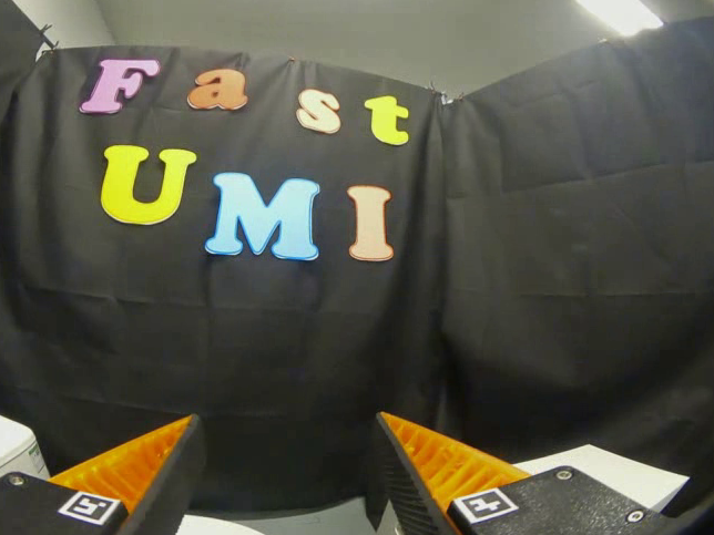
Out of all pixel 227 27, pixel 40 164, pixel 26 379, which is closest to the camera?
pixel 26 379

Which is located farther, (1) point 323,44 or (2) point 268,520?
(1) point 323,44

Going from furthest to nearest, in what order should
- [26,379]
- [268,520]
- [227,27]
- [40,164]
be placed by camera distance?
[227,27] > [268,520] > [40,164] > [26,379]

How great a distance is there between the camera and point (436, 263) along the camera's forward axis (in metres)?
1.333

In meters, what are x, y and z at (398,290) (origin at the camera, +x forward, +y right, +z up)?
(1.315, 0.153, -0.096)

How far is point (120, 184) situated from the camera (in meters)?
1.003

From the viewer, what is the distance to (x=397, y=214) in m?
1.369

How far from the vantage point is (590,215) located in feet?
2.958

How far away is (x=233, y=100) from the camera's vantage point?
124.4 cm

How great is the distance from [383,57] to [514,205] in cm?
219.8

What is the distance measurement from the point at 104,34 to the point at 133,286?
9.783 ft

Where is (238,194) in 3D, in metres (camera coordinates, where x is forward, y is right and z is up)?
(1.152, -0.391, 0.285)

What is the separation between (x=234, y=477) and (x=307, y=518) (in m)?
0.402

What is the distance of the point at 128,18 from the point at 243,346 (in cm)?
331.8

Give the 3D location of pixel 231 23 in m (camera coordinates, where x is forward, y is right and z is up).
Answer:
(2.186, -0.913, 2.298)

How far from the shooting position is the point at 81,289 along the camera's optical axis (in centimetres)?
89.0

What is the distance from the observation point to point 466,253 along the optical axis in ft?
4.051

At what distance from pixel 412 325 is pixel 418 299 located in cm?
10.6

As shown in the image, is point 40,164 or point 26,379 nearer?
point 26,379

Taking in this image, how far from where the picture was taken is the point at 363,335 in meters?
1.224

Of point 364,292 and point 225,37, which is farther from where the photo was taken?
point 225,37

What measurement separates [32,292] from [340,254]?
1068 millimetres

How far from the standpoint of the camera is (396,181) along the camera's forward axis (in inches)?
55.41
